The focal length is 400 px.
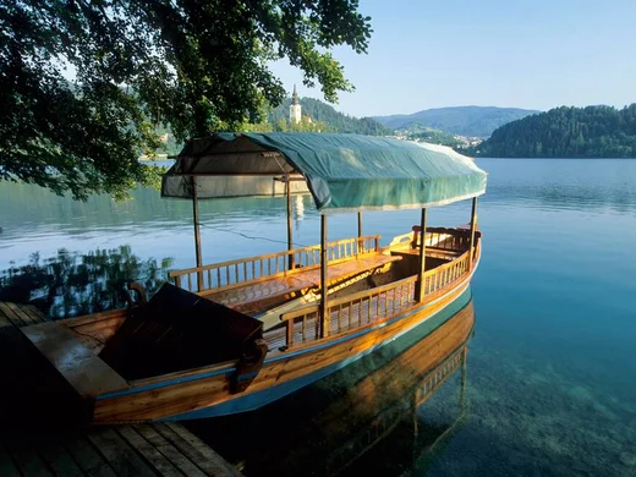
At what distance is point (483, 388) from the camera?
7257 millimetres

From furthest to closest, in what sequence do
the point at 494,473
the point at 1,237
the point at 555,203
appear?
the point at 555,203 → the point at 1,237 → the point at 494,473

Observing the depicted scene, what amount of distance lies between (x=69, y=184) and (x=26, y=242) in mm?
12261

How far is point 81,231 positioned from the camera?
2476 centimetres

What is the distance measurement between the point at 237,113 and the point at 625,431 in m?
10.9

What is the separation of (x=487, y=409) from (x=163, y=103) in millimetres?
10719

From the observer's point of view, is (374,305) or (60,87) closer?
(374,305)

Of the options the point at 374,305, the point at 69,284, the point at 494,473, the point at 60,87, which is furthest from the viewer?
the point at 69,284

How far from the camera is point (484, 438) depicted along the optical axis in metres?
5.82

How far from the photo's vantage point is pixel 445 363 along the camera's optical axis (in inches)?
317

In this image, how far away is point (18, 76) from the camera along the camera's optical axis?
31.3 ft

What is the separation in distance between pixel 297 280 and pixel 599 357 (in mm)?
6820

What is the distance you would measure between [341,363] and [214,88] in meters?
8.00

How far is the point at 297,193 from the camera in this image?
10.7m

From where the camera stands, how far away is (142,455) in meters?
3.92

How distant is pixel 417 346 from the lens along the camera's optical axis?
862cm

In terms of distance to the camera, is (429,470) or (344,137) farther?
(344,137)

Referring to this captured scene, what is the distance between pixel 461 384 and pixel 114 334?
6.05 metres

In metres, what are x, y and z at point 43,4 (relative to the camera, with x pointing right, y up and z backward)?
(-5.66, 4.84, -8.44)

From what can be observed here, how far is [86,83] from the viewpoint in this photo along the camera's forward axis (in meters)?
10.7

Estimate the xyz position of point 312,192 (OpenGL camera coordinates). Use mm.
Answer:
(-61, 569, -4925)

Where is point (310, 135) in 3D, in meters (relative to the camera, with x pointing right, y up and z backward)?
(-0.12, 1.67, -6.44)

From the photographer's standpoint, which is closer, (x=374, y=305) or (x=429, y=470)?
(x=429, y=470)
